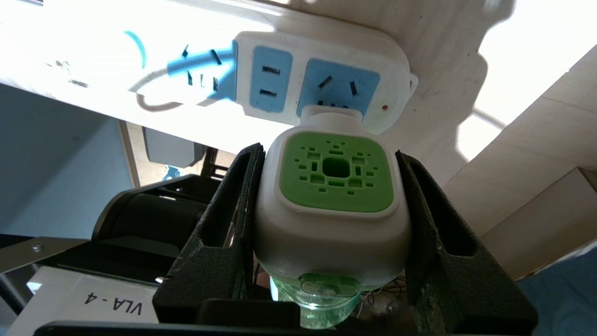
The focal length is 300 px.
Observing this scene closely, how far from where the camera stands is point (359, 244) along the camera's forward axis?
8.1 cm

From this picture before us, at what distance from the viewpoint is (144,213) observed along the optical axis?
0.460 meters

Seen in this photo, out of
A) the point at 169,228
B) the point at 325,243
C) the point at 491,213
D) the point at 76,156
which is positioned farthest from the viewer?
the point at 491,213

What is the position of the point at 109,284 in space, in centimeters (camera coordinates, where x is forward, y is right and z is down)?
(35.4, -22.5, 13.8)

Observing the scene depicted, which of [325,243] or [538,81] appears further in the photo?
[538,81]

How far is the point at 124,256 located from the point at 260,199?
37.7 centimetres

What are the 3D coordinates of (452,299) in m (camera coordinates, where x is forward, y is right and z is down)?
(0.066, 0.033, 0.029)

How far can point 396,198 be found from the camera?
0.087m

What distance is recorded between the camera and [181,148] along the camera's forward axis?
0.956m

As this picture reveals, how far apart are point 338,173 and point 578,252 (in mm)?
1319

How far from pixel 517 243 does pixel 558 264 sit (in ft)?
0.814

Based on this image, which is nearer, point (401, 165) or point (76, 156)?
point (401, 165)

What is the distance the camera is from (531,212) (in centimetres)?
126.1

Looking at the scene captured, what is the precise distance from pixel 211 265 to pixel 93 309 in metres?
0.359

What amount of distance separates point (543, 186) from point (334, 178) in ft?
4.901

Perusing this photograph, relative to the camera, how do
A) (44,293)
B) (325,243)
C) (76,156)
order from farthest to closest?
(76,156) > (44,293) > (325,243)

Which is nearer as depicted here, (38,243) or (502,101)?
(502,101)

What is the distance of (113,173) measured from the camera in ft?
3.972

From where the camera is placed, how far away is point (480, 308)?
2.44 inches

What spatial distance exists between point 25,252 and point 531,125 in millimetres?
1340

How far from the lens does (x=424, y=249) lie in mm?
81

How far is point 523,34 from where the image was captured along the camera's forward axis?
15.1cm

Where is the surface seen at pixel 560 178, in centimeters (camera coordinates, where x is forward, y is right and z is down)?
(117.0, 101.8, 4.0)
